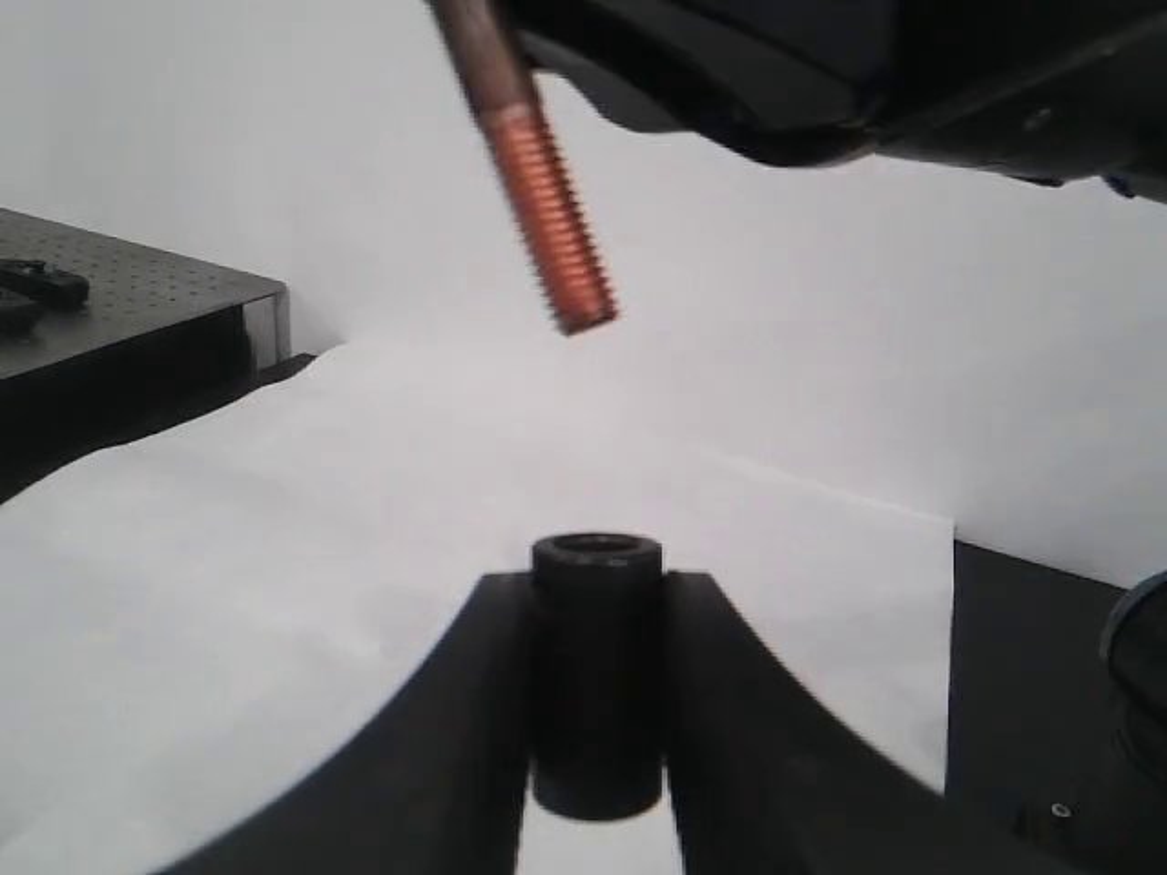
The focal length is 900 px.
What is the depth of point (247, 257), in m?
0.880
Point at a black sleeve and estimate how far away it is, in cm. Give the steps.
Pixel: (598, 702)
Edges: (597, 532), (601, 820)
Apparent span = √((601 - 597)² + (820 - 532)²) = 288 px
Real span ≈ 3.4 cm
Depth = focal length · real span / apparent span = 900 · 3.4 / 288 = 10.6 cm
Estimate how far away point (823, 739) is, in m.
0.077
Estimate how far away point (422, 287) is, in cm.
81.8
